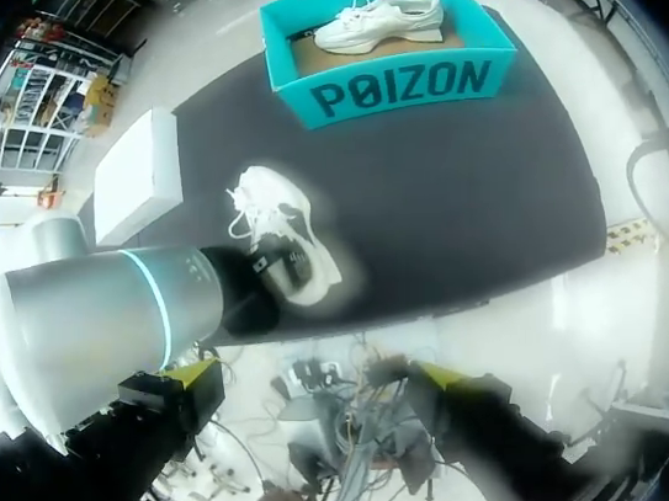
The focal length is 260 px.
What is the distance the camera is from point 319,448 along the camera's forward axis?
3.172 feet

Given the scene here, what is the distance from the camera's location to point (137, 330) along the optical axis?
0.379ft

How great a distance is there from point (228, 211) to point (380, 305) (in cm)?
37.9

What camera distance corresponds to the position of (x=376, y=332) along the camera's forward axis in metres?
1.123

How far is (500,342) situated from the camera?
1.049 meters

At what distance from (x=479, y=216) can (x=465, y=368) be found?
1026 millimetres

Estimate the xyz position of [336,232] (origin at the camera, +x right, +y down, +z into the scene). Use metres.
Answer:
(0.004, -0.034, 0.481)

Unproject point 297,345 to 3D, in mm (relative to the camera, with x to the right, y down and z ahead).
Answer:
(-179, 462, 1205)

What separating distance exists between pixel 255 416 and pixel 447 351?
128.5cm

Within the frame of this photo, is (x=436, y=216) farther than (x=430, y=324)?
No

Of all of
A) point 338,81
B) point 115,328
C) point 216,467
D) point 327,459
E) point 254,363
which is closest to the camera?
point 115,328

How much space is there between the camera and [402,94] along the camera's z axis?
0.393 metres

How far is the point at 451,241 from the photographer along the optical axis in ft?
1.405

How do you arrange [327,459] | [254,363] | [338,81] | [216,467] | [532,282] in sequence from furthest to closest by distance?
[216,467], [254,363], [327,459], [532,282], [338,81]

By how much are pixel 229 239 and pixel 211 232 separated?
0.059 meters

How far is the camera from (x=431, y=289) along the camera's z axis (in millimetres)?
439

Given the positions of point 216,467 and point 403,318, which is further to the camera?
point 216,467

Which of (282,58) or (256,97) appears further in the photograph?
(256,97)

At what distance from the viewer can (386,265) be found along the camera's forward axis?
459 millimetres

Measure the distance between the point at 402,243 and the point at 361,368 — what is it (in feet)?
2.870

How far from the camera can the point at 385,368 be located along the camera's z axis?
1.091 metres

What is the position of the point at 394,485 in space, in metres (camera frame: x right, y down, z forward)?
(0.424, 1.484, 1.119)

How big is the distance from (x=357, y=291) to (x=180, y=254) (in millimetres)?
340
